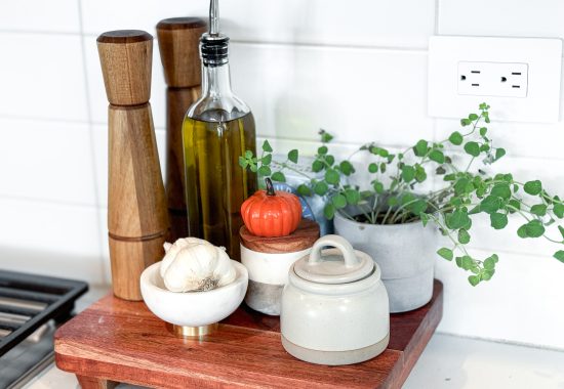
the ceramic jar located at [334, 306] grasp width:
8.5 cm
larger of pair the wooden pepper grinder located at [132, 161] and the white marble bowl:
the wooden pepper grinder
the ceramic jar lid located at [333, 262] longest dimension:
6.4 cm
